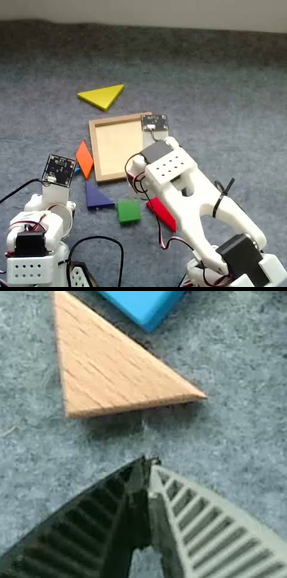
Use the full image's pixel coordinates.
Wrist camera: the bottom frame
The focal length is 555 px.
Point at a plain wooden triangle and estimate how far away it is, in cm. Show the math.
Location: (107, 361)
Edge pixels: (71, 416), (129, 338)
Apparent size = √((129 - 71)² + (416 - 338)²) = 97 px
Physical size ≈ 2.3 cm
Depth = focal length × physical size / apparent size = 555 × 2.3 / 97 = 13.2 cm
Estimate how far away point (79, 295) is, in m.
0.146
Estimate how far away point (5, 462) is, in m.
0.145
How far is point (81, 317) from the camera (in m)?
0.135
